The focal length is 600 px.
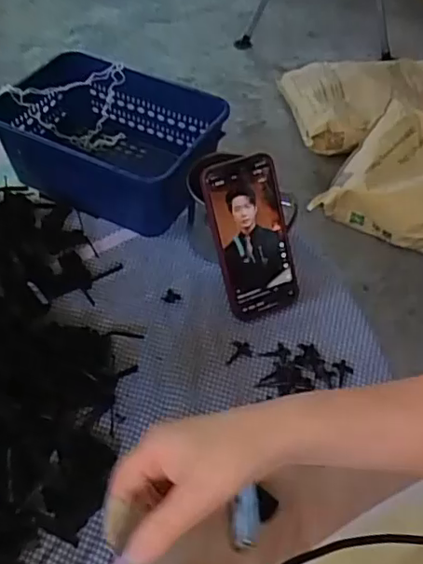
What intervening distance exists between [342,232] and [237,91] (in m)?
1.016

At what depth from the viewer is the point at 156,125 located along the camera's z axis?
80.9 cm

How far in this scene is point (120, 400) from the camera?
56.6 cm

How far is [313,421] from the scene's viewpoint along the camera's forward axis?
346 mm

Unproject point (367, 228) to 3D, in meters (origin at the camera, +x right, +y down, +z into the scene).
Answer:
(0.484, -0.164, 1.874)

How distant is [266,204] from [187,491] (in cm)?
34.2

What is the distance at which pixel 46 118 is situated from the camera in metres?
0.805

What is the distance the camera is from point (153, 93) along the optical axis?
78.0cm

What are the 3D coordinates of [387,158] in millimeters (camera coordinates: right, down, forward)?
(542, -379, 1874)

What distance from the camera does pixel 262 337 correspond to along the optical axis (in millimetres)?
618

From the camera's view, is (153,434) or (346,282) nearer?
(153,434)

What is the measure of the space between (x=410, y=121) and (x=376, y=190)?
27.6cm

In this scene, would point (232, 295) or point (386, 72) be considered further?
point (386, 72)

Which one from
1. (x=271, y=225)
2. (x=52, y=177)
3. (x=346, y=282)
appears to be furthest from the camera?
(x=346, y=282)

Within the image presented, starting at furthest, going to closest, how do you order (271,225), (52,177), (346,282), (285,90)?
(285,90) > (346,282) > (52,177) > (271,225)

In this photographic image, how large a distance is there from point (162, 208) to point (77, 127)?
8.64 inches

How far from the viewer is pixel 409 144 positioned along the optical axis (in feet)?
6.197

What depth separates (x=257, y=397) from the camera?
58.2cm

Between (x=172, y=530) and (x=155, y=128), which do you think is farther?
(x=155, y=128)

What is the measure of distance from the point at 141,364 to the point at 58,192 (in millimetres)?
284

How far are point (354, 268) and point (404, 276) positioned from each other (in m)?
0.148

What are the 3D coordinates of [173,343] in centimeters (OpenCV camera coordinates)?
(-3.9, 6.3, 61.1)

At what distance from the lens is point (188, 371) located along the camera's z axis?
59.4 centimetres
